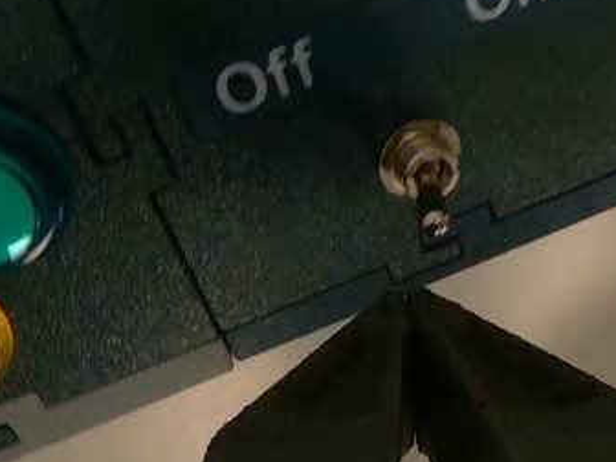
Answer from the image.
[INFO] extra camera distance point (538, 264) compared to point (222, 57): 0.159 metres
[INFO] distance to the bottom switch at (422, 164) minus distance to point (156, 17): 0.021 metres
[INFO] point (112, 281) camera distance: 0.153 metres
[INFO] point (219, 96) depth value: 0.138 metres
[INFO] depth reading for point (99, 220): 0.145 metres
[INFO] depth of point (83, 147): 0.137 metres
